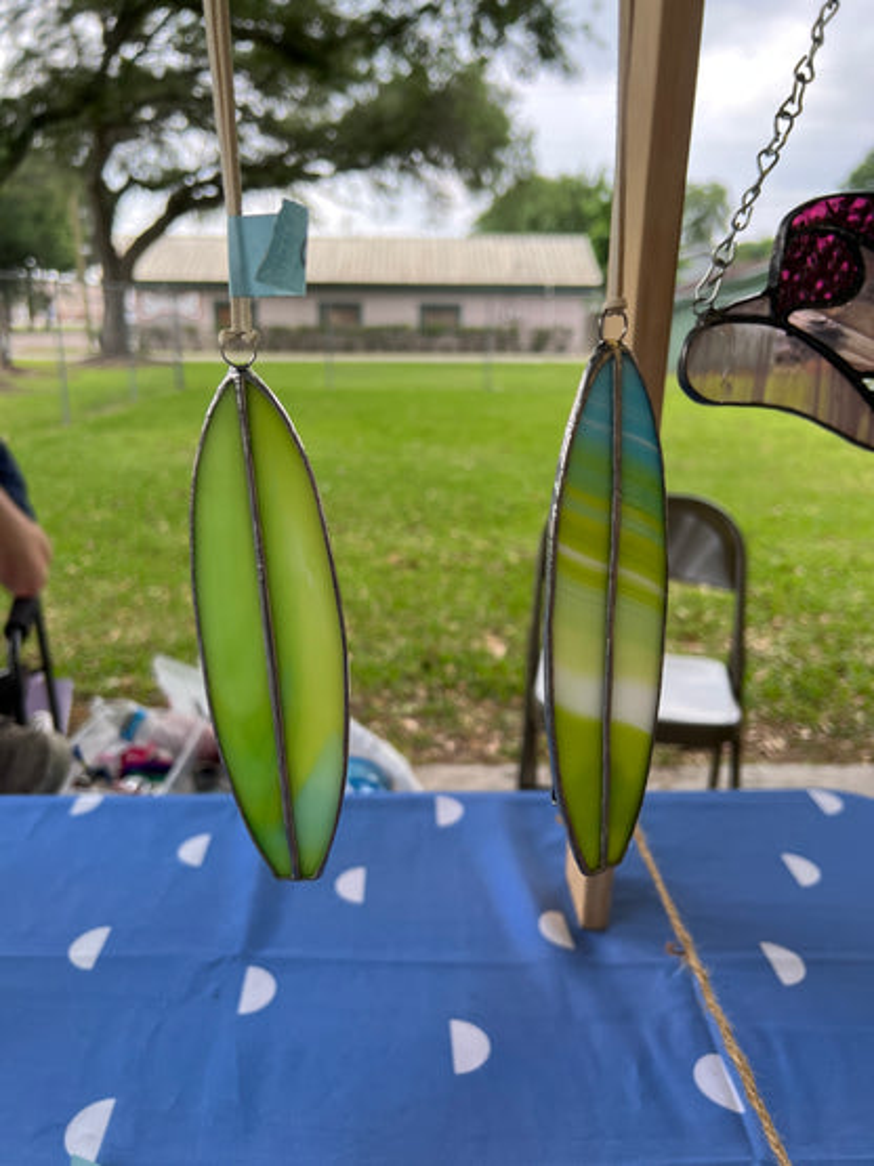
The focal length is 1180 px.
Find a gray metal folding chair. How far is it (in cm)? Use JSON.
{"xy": [683, 671], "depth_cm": 246.1}
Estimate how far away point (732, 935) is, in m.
1.315
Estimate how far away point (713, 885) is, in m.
1.388
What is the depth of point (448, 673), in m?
3.557
